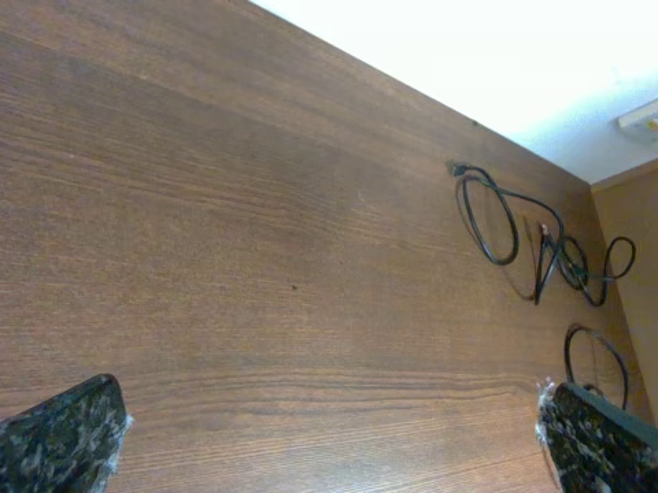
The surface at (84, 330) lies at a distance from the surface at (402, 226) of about 14 inches.
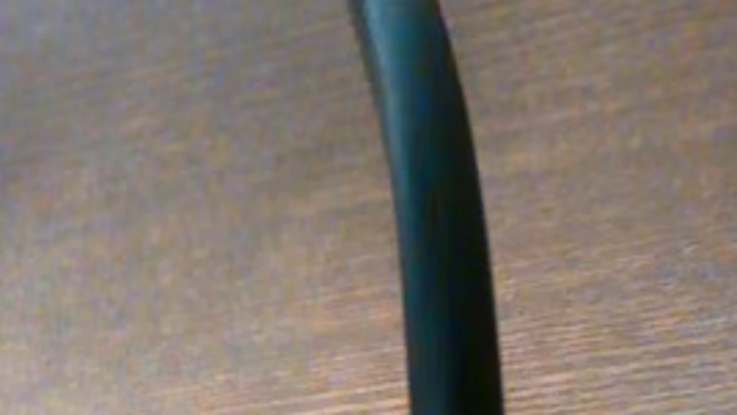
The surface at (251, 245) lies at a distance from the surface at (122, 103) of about 3 inches.
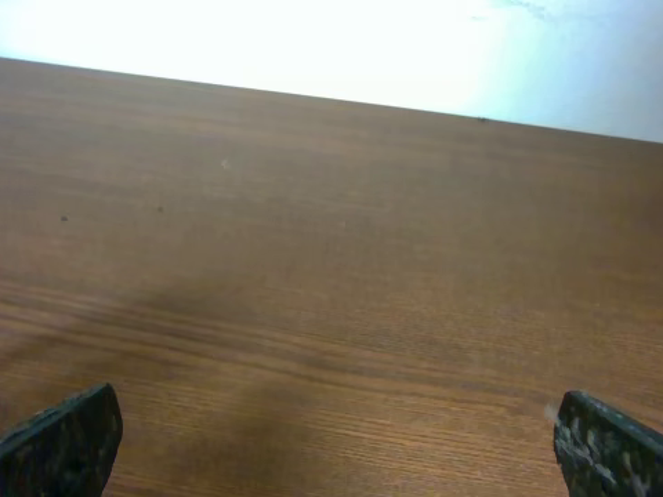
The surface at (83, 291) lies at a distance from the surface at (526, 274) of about 12 inches.
